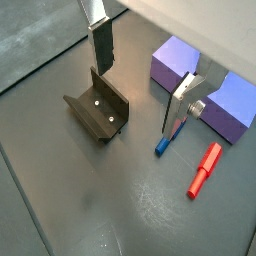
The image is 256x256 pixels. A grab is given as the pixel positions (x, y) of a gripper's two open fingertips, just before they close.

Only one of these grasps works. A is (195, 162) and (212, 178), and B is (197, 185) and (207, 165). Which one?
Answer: A

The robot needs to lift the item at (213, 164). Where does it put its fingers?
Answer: [[193, 161], [214, 182]]

